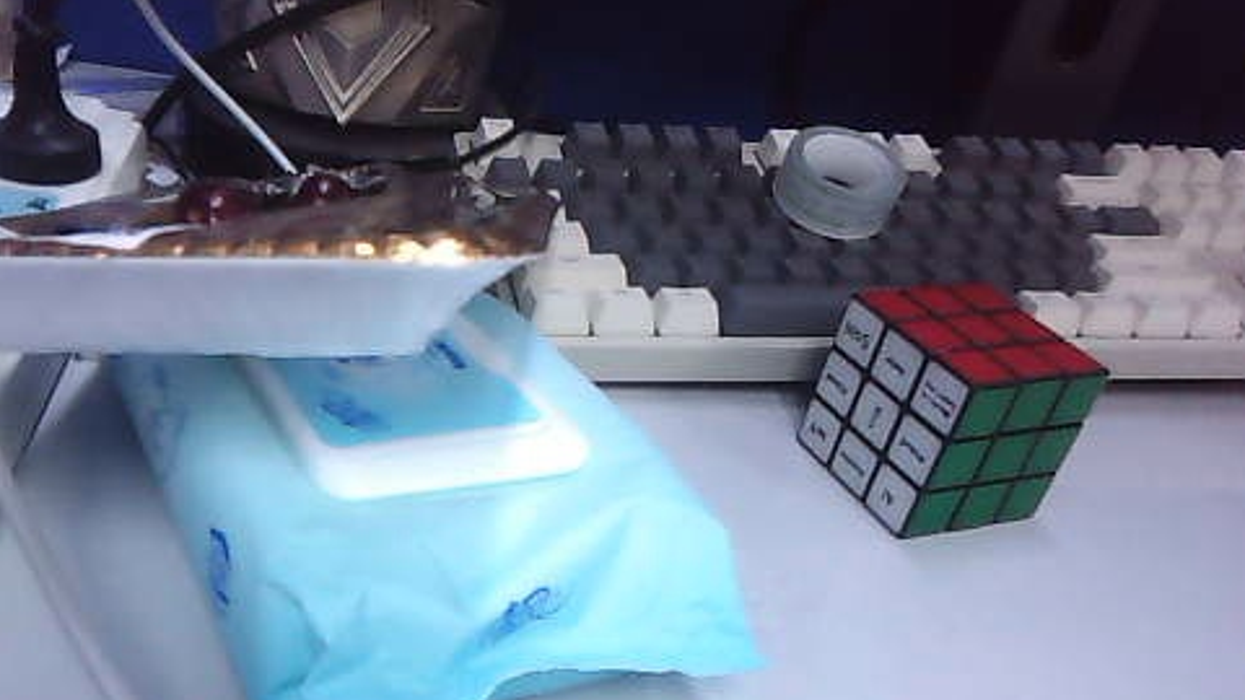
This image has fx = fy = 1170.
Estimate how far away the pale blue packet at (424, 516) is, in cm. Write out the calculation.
Actual span: about 11.7 cm
Edges: (192, 561), (676, 469)
Span in the image = sqrt((676 - 192)^2 + (561 - 469)^2) = 493 px
Depth = focal length * actual span / span in the image = 1170 * 11.7 / 493 = 27.8 cm
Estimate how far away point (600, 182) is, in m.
0.443
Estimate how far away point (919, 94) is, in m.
0.604
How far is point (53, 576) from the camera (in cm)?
27.5
